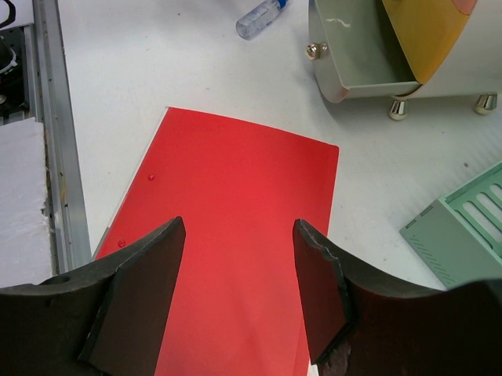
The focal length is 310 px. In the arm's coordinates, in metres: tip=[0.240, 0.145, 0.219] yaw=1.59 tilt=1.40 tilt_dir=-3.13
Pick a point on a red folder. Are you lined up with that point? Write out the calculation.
Red folder: pixel (239, 179)
Where the gripper would land if lowered vertically: (243, 300)
Error right in the picture ≈ -0.007 m
Error up in the picture ≈ 0.144 m
Picture right, in the arm's axes = (cos(yaw), sin(yaw)) = (cos(1.59), sin(1.59)) = (-0.019, 1.000)
Picture up, in the arm's axes = (-sin(yaw), cos(yaw)) = (-1.000, -0.019)
Move = error right * picture right + error up * picture up = -0.007 * (-0.019, 1.000) + 0.144 * (-1.000, -0.019) = (-0.144, -0.010) m
Goal = tip + move = (0.240, 0.145) + (-0.144, -0.010) = (0.096, 0.135) m
Distance to move = sqrt((-0.144)^2 + (-0.010)^2) = 0.144 m
Lined up (within 0.02 m)? 0.144 >= 0.02, so no
